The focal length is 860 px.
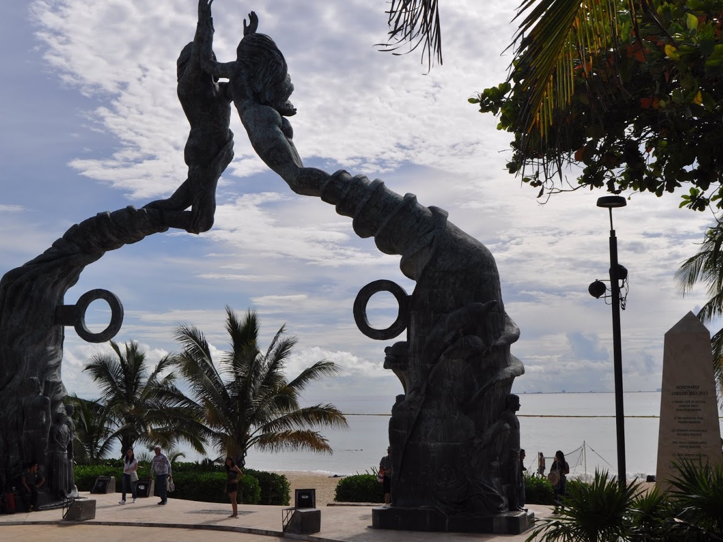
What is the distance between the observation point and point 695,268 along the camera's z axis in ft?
75.7

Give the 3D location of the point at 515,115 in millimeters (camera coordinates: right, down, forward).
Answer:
(1240, -1251, 6948)

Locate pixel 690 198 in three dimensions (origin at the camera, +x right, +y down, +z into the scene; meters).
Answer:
(2.98, -0.66, 7.85)

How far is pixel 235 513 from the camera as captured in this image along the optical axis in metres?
14.7

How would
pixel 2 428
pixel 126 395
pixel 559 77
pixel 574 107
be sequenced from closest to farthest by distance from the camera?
pixel 559 77 < pixel 574 107 < pixel 2 428 < pixel 126 395

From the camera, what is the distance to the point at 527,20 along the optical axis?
3.90 m

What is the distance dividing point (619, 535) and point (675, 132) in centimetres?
309

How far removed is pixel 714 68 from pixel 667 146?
170 cm

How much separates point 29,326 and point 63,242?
1.77 meters

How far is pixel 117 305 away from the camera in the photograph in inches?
658

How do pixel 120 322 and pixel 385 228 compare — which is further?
pixel 120 322

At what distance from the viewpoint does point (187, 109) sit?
52.4 ft

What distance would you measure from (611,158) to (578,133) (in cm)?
32

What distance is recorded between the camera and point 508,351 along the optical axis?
1323cm

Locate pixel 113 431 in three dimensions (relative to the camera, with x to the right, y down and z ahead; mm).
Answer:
(-7983, 5172, 27521)

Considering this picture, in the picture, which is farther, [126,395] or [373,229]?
[126,395]

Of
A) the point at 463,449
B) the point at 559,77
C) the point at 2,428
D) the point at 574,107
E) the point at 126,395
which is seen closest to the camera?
the point at 559,77

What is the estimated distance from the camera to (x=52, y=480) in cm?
1598

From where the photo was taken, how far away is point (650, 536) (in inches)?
264

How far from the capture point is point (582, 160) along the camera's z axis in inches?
262

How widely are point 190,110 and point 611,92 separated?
10991 millimetres

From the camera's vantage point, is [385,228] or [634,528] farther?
[385,228]

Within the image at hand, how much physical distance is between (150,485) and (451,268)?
30.5 feet
